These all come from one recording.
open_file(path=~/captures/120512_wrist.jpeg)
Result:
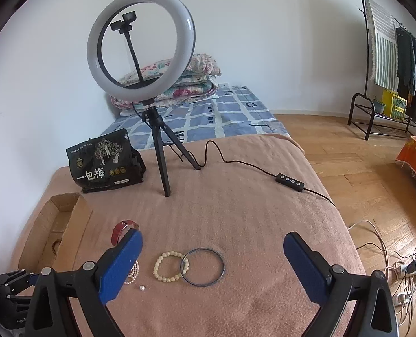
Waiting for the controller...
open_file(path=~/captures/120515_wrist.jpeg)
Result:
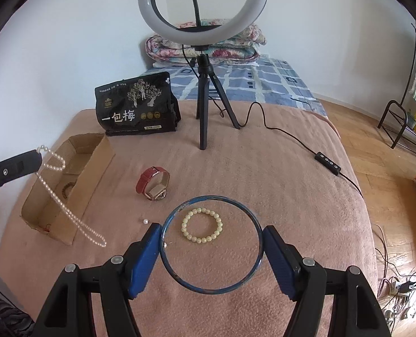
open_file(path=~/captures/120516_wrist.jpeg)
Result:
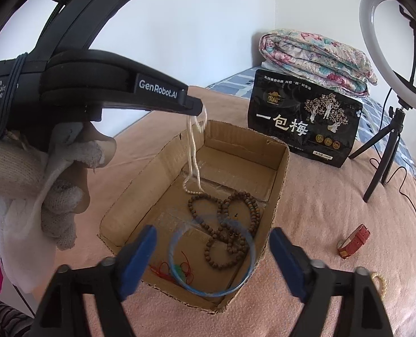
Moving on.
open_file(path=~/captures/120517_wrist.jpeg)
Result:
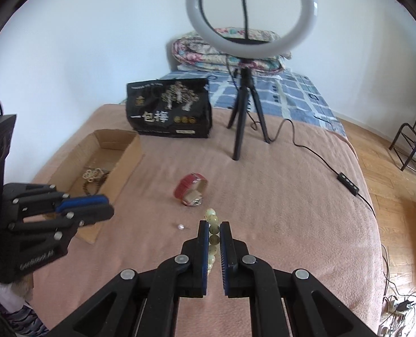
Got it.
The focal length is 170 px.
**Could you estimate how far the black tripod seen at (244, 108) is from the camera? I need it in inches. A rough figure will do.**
It's about 14 inches away.

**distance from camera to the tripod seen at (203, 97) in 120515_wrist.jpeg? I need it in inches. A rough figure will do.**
Roughly 13 inches from the viewpoint.

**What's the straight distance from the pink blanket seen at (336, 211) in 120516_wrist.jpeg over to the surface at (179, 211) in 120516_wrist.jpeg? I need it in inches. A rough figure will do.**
I get 11 inches.

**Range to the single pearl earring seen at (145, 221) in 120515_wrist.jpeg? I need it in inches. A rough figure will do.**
Maybe 10 inches.

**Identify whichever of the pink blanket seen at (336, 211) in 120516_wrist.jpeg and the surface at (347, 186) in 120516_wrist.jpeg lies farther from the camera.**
Farther: the surface at (347, 186) in 120516_wrist.jpeg

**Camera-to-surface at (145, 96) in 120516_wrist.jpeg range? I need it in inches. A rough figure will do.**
3 inches from the camera.

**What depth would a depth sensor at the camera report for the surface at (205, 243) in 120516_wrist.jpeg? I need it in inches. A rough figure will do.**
Somewhere near 8 inches.

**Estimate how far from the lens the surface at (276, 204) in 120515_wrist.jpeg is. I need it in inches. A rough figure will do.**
It's 11 inches away.

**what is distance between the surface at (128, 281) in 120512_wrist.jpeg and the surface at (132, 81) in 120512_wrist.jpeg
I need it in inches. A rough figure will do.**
About 43 inches.

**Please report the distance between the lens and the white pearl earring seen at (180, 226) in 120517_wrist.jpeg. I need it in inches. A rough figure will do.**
About 11 inches.

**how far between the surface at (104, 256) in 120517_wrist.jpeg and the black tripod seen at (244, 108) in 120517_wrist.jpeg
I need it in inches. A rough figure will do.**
Roughly 15 inches in a straight line.

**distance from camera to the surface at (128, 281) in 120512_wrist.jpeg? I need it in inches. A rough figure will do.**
I'd estimate 9 inches.

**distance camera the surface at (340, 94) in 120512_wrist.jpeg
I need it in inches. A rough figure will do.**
Its depth is about 54 inches.

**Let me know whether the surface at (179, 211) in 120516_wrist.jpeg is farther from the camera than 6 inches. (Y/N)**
Y

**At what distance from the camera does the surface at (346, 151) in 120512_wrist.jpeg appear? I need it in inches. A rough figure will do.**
The depth is 39 inches.

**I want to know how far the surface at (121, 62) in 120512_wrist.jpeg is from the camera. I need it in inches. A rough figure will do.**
Roughly 45 inches from the viewpoint.

